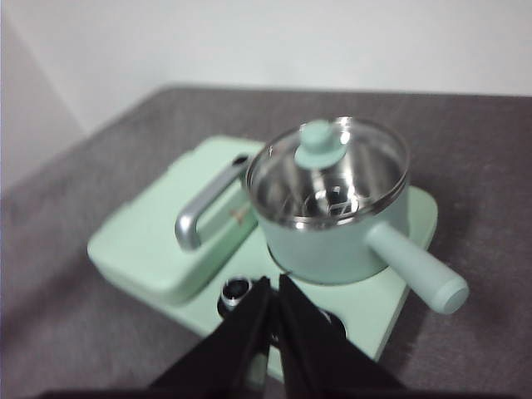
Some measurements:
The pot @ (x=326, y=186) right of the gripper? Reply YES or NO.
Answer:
YES.
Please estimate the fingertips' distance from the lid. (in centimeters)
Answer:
Approx. 30.1 centimetres.
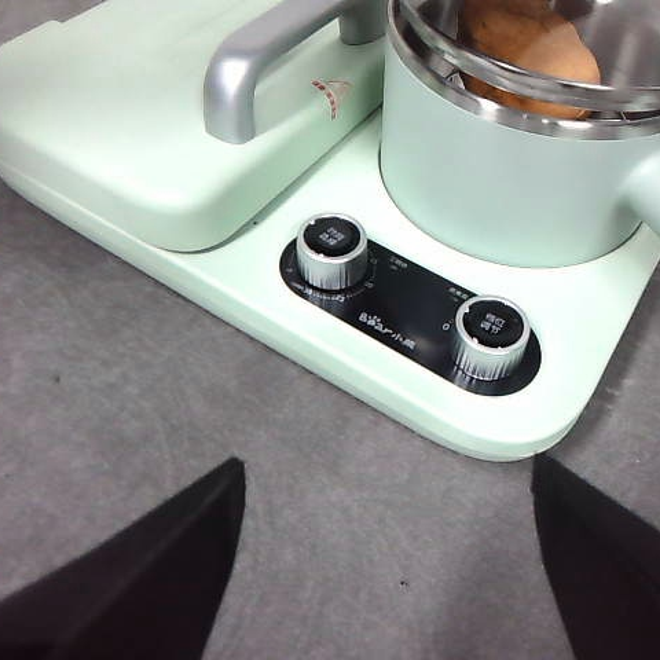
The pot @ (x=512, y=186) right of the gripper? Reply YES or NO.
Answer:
YES.
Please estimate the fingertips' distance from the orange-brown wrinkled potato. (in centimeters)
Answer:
Approx. 25.0 centimetres.
